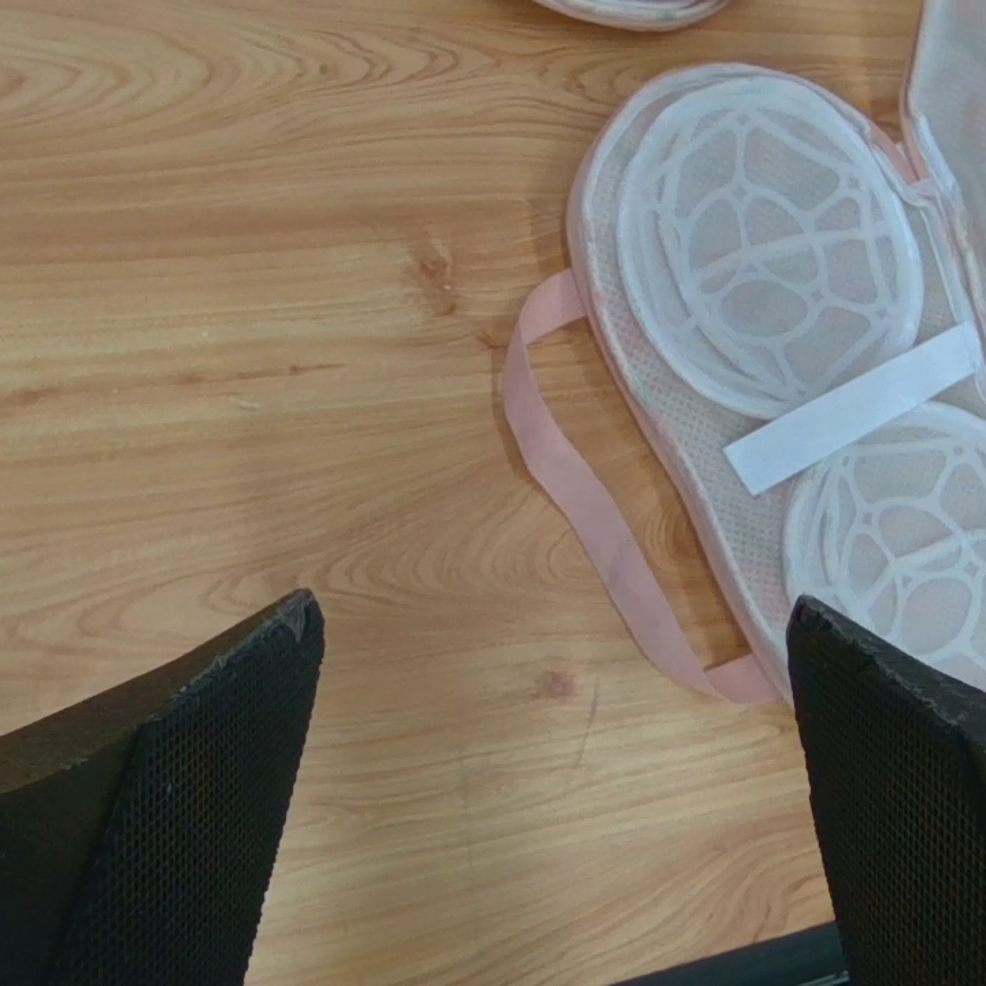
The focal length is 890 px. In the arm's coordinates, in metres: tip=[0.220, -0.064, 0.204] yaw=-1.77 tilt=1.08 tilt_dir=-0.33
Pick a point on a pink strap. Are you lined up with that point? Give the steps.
Pink strap: pixel (552, 310)
Where the gripper would land, going straight down: (425, 643)
Error right in the image ≈ 0.046 m
Error up in the image ≈ 0.139 m
Image right, in the arm's axes = (cos(yaw), sin(yaw)) = (cos(-1.77), sin(-1.77)) = (-0.198, -0.980)
Image up, in the arm's axes = (-sin(yaw), cos(yaw)) = (0.980, -0.198)
Move = error right × image right + error up × image up = 0.046 × (-0.198, -0.980) + 0.139 × (0.980, -0.198) = (0.127, -0.073) m
New position = tip + move = (0.220, -0.064) + (0.127, -0.073) = (0.347, -0.137) m
Distance to move = √(0.127² + (-0.073)²) = 0.146 m
Lined up (within 0.02 m)? 0.146 ≥ 0.02, so no
